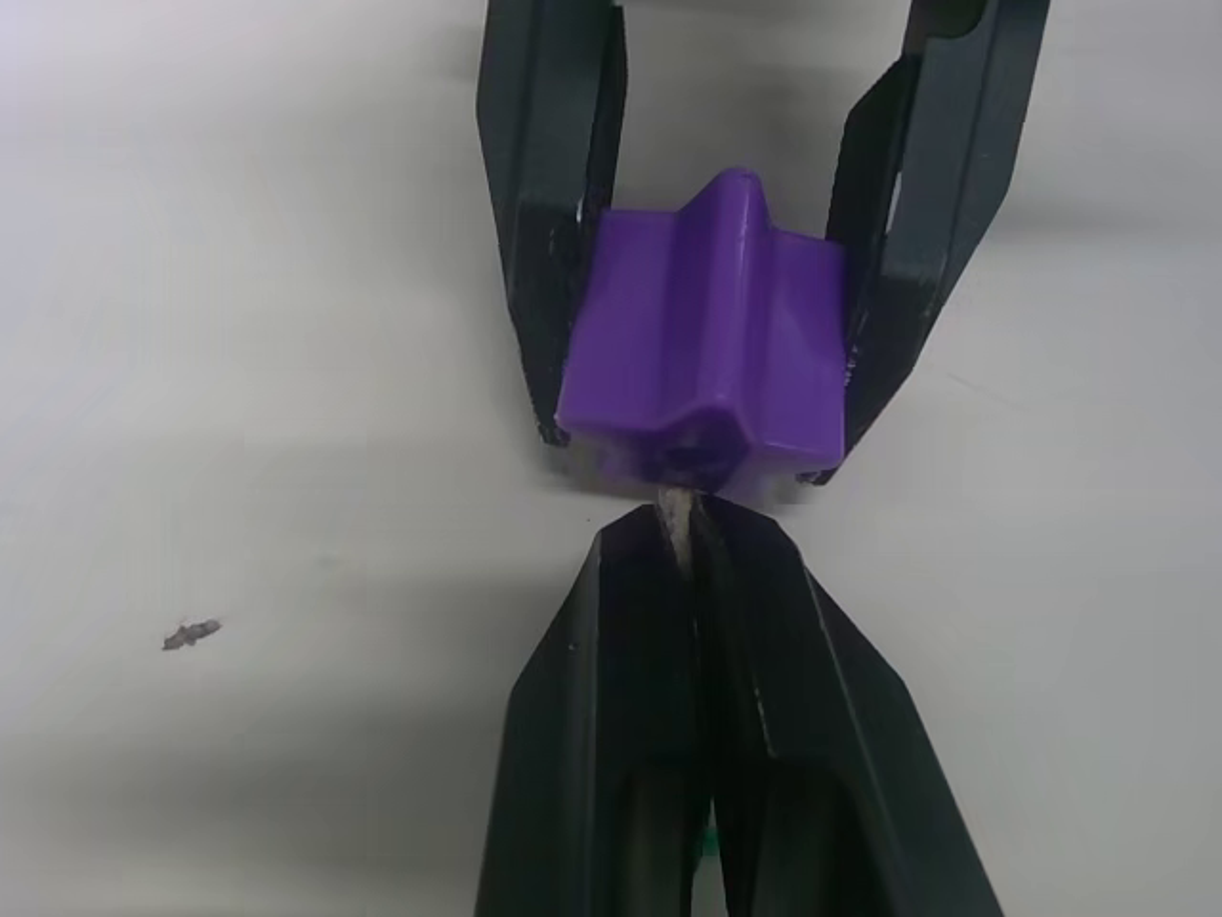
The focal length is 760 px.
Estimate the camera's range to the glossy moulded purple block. 3.1 inches.
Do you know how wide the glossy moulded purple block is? 1.2 inches.
